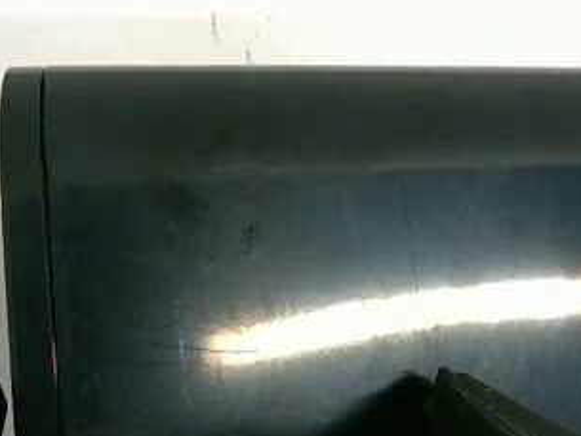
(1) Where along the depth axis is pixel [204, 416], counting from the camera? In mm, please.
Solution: 136
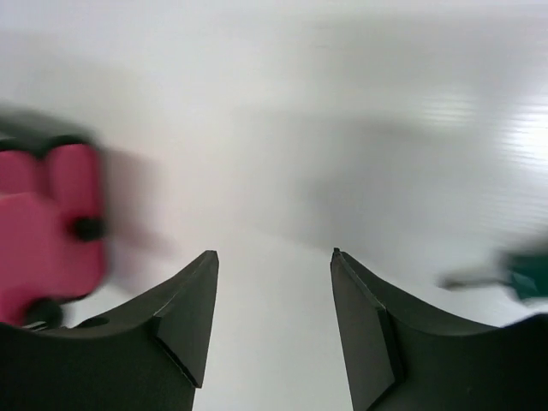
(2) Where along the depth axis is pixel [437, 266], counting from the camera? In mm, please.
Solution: 216
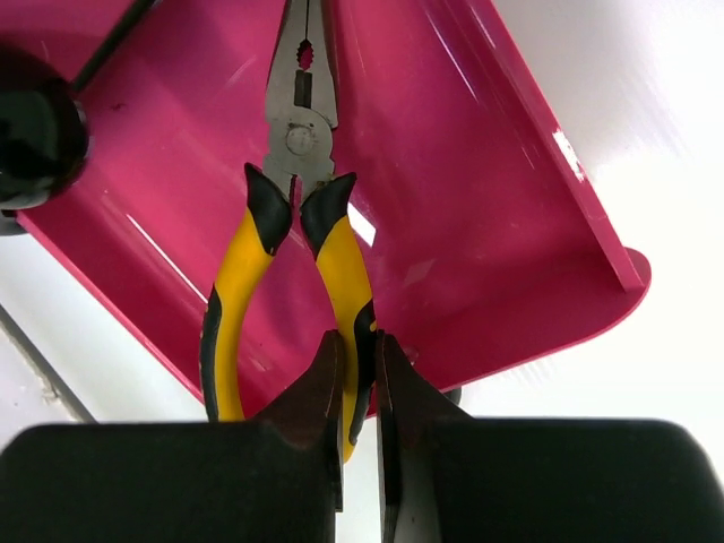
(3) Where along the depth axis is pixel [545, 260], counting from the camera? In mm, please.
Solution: 155
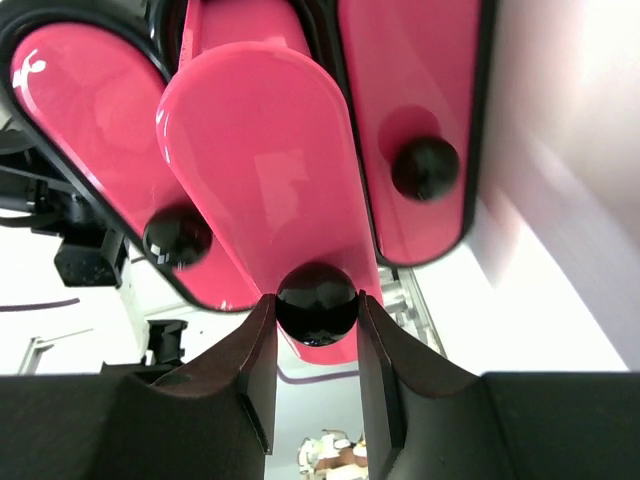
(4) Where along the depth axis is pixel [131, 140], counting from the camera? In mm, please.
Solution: 156
